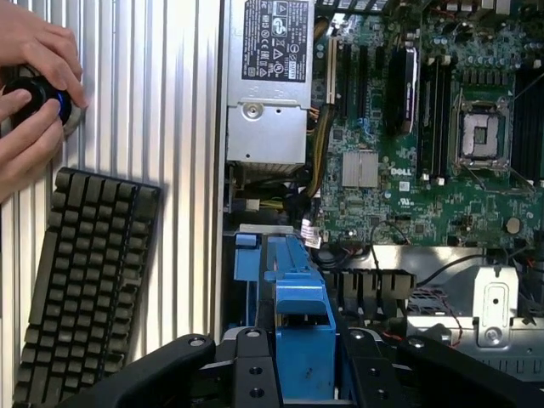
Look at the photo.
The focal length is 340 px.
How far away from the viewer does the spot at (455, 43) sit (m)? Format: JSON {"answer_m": 0.417}
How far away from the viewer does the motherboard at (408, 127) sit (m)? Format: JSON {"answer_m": 0.353}
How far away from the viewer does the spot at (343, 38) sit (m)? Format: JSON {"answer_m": 0.413}
